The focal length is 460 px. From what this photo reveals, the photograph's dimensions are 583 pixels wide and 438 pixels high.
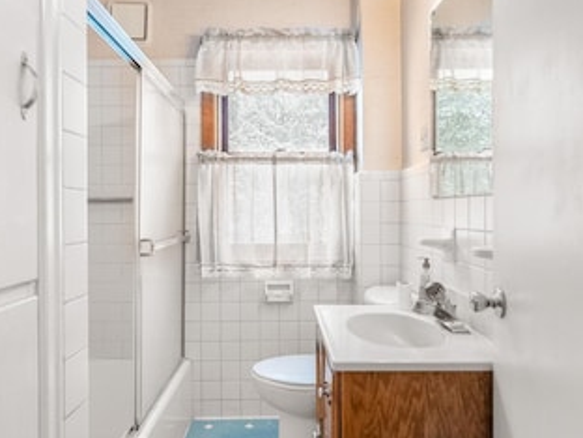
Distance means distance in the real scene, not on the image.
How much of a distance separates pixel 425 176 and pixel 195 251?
1337 mm

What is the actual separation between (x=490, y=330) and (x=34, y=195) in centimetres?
127

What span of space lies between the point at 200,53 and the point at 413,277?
1.62 m

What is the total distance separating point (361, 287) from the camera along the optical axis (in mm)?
2492

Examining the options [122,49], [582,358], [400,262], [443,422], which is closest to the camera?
[582,358]

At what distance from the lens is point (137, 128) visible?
1948 millimetres

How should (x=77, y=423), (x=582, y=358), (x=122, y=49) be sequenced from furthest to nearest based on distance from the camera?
(x=122, y=49) > (x=77, y=423) > (x=582, y=358)

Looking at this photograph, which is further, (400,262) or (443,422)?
(400,262)

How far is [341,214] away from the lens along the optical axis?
2544mm

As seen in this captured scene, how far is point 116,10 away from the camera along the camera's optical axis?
2487 millimetres

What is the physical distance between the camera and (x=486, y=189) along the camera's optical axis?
145 cm

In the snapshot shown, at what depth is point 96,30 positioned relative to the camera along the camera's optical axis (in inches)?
60.1

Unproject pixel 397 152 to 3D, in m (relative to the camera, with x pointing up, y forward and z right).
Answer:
(0.35, 2.44, 0.55)

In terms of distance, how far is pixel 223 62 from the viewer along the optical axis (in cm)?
252

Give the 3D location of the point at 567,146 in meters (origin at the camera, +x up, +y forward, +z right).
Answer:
(0.11, 0.74, 0.43)

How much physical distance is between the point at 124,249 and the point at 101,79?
712 mm

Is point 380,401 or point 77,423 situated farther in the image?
point 380,401

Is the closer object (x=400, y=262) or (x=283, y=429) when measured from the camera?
(x=283, y=429)

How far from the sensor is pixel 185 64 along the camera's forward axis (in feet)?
8.47

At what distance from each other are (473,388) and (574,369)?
1.50 ft

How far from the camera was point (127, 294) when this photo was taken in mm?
1892

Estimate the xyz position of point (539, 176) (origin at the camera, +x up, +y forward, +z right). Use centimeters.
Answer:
(8, 83, 43)

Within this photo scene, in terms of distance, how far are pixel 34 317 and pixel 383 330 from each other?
4.10ft
